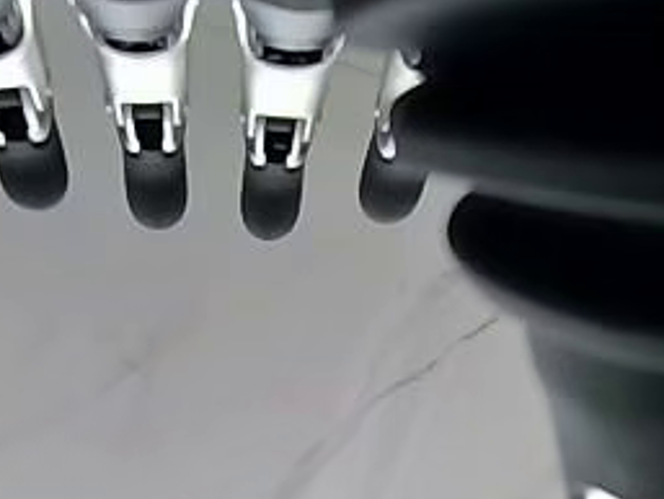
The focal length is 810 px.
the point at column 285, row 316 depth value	103.2 centimetres
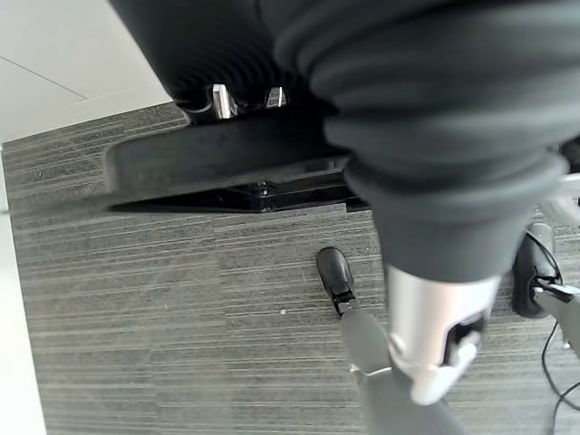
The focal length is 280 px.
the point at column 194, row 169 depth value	7.5 centimetres
